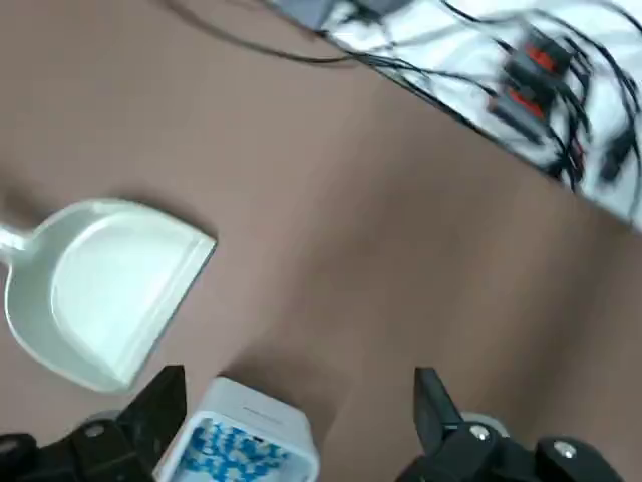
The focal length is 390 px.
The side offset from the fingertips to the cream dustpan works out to 11.1 in to the left.
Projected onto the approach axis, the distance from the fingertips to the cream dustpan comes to 13.2 in.
